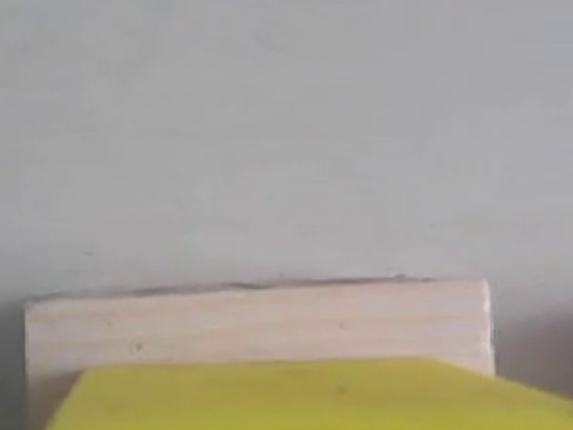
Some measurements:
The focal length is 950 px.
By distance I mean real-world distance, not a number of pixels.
So how far is the spot at (64,24) from the spot at (222,47)?
=> They're about 39 mm apart.
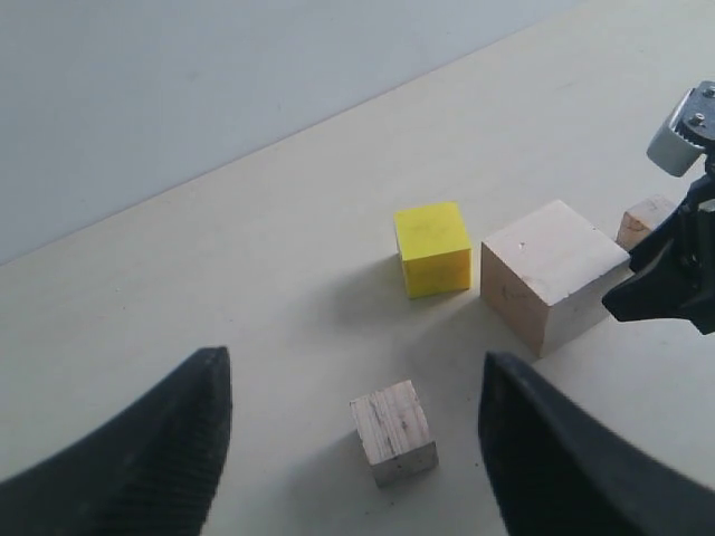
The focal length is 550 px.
So how far is the spot at (379,197) from the spot at (187,287)?
=> They're about 228 mm apart.
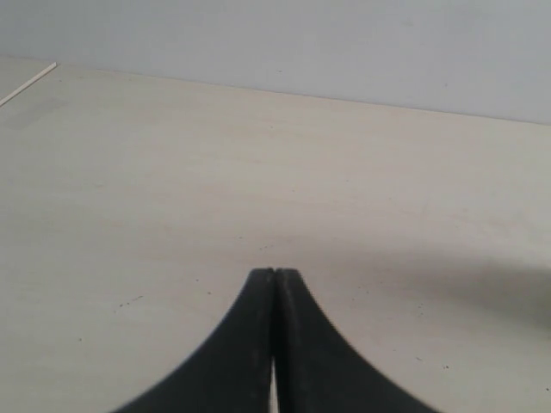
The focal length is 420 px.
So how far is the spot at (124,93) from the spot at (311,140)?
=> They're about 281 mm apart.
